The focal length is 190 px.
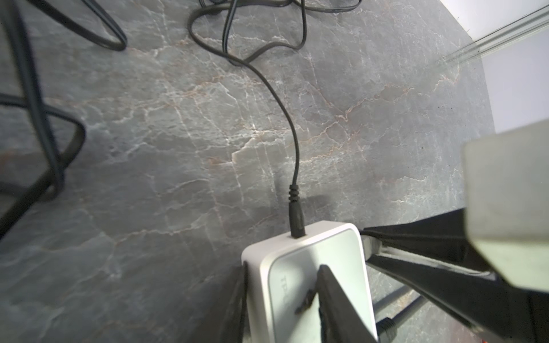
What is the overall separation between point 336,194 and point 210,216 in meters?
0.092

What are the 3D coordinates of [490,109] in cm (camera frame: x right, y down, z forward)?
(52.8, -13.7, 48.0)

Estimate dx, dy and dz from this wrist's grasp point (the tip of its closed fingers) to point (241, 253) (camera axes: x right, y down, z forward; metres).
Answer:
(-0.018, -0.009, 0.007)

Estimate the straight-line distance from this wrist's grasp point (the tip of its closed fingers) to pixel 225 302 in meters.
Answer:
0.031

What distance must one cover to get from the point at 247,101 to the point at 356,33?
5.80 inches

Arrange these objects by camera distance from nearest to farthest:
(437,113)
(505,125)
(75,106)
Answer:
(75,106), (437,113), (505,125)

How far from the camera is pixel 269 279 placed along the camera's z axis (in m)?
0.082

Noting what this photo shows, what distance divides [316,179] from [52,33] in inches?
5.56

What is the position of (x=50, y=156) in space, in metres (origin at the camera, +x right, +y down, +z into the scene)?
(-0.080, -0.004, 0.068)

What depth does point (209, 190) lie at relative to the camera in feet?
0.319

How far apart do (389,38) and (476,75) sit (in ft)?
1.296

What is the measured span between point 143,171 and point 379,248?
0.153 m

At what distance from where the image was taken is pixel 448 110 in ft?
1.004

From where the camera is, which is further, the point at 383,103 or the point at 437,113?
the point at 437,113

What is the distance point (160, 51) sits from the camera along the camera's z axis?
0.093 meters

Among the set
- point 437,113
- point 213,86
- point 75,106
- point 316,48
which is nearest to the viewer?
point 75,106

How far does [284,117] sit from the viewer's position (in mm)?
128

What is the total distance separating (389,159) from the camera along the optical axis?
0.630 ft

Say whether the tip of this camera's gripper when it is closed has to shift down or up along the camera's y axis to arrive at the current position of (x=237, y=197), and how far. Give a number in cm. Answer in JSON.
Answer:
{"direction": "up", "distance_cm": 3.6}

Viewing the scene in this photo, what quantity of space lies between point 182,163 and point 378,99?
0.190 m

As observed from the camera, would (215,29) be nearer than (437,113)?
Yes

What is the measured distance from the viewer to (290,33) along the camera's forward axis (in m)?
0.141

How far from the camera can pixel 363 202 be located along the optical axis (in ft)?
0.529

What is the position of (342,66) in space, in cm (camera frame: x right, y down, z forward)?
(5.7, -8.4, 17.0)

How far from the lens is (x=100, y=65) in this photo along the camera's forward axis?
80mm

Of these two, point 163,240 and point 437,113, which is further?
point 437,113

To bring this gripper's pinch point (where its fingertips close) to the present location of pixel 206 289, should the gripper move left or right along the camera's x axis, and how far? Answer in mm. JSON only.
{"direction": "left", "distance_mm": 33}
